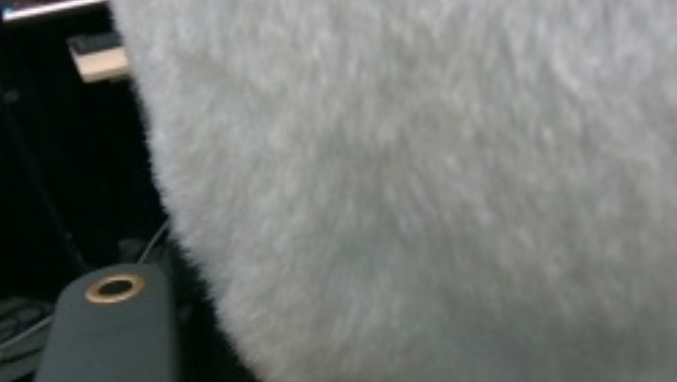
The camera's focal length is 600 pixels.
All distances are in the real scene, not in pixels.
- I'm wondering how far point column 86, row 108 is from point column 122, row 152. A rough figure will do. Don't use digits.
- seventeen centimetres
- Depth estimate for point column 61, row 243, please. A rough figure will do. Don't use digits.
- one hundred eighty-four centimetres
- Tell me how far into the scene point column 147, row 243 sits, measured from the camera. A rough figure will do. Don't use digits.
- two hundred nineteen centimetres
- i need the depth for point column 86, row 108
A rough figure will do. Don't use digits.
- one hundred ninety-six centimetres
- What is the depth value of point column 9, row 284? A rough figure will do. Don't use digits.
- one hundred ninety-five centimetres
